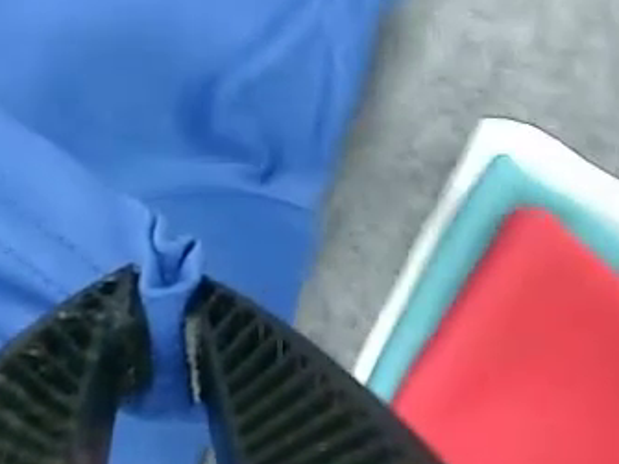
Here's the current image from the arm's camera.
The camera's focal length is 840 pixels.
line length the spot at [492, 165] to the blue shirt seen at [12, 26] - 13 cm
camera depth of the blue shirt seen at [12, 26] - 20 cm
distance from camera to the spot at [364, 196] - 24 cm
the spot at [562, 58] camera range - 26 cm
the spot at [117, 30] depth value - 20 cm
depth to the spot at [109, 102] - 20 cm
